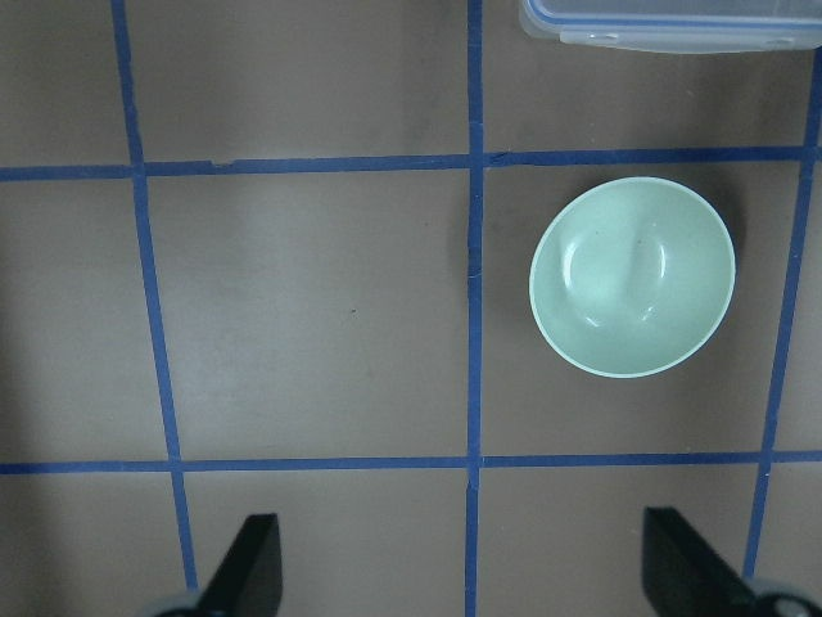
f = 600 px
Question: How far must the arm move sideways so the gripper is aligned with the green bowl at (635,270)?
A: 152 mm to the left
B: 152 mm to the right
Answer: B: 152 mm to the right

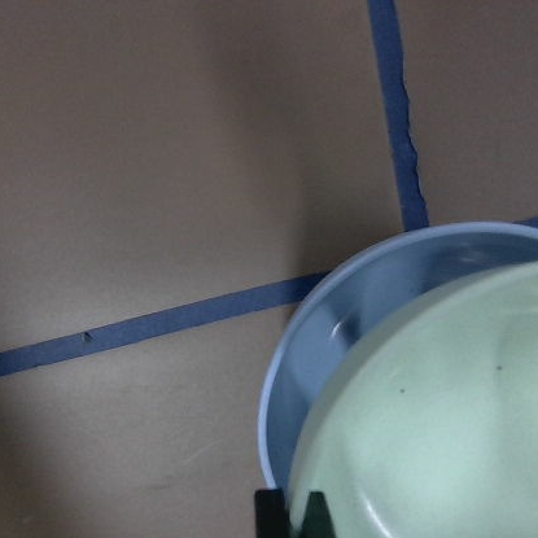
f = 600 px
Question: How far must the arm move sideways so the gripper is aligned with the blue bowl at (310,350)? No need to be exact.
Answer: 15 mm to the right

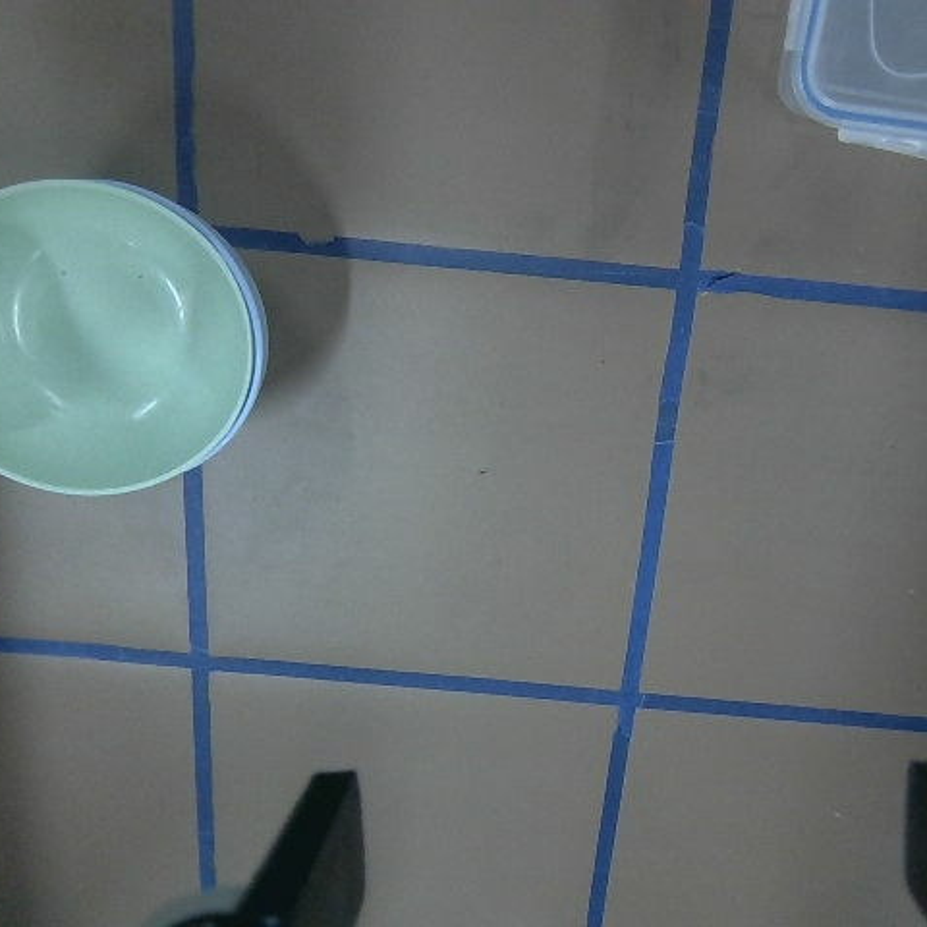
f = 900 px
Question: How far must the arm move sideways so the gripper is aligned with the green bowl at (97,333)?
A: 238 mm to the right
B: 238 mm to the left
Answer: B: 238 mm to the left

